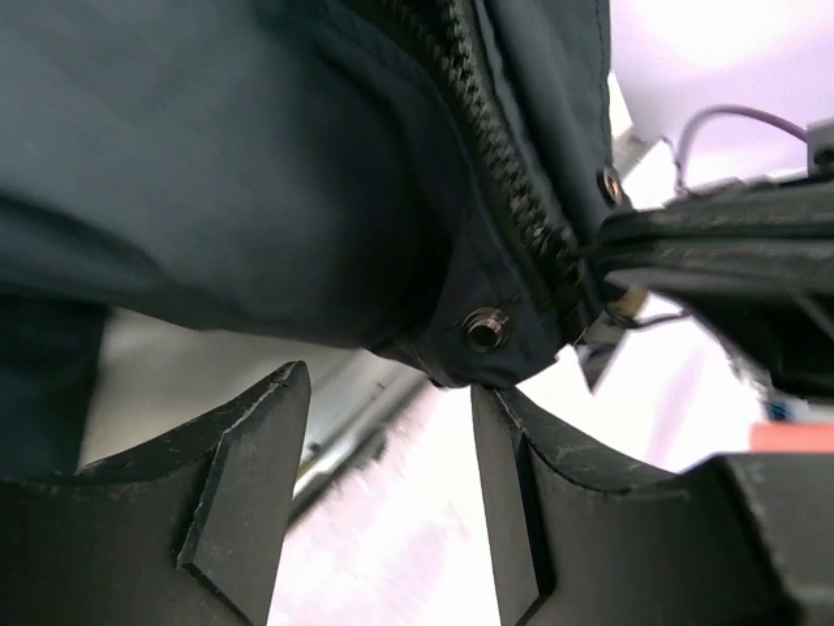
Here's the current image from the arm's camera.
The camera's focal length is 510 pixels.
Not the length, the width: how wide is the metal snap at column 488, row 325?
1.0 centimeters
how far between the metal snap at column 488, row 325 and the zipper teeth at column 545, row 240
2.2 centimeters
